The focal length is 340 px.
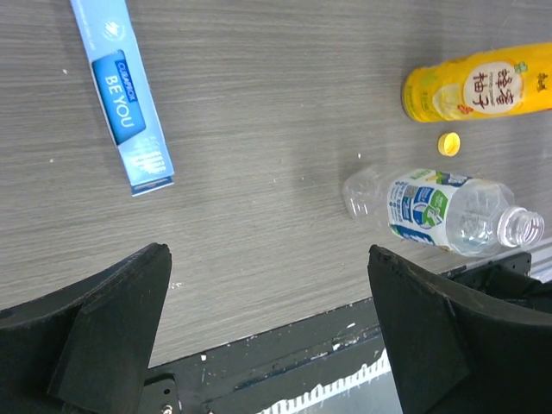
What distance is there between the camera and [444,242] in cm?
28.4

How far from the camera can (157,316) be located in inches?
5.19

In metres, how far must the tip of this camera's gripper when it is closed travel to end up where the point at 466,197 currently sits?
0.195

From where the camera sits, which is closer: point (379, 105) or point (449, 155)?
point (379, 105)

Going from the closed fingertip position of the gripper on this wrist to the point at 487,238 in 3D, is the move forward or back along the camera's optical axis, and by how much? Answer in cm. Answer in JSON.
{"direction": "forward", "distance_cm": 11.0}

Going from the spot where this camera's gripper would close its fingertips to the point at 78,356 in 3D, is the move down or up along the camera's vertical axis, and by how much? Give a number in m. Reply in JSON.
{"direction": "down", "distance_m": 0.017}

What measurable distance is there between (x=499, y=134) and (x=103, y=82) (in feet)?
1.746

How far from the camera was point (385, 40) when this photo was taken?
0.392 metres

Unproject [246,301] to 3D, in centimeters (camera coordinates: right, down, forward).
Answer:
(-3.4, 10.3, 37.6)

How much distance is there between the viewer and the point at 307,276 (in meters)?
0.404

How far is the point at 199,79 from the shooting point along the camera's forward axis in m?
0.314

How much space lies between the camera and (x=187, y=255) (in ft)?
1.112

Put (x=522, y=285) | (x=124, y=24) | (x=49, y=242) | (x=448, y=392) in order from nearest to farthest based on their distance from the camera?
(x=448, y=392), (x=124, y=24), (x=49, y=242), (x=522, y=285)

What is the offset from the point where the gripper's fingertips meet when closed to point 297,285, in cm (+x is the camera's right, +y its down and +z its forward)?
(2.8, 7.3, 25.2)

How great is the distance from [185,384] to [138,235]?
0.174 metres

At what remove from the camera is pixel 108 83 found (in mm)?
265

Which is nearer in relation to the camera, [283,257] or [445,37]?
[283,257]

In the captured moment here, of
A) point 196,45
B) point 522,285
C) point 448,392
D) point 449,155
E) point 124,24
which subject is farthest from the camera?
point 522,285

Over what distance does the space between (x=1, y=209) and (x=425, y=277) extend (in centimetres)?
31.4

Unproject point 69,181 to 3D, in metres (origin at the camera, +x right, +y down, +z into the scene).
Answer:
(-0.176, -0.023, 0.285)

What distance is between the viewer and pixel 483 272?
1.761ft

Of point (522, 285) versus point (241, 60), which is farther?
point (522, 285)

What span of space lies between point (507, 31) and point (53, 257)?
0.625 meters

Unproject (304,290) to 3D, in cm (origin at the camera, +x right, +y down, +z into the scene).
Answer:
(3.4, 9.8, 40.7)

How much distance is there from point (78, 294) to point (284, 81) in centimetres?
30.9

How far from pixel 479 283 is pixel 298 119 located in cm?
40.6

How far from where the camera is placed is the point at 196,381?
367mm
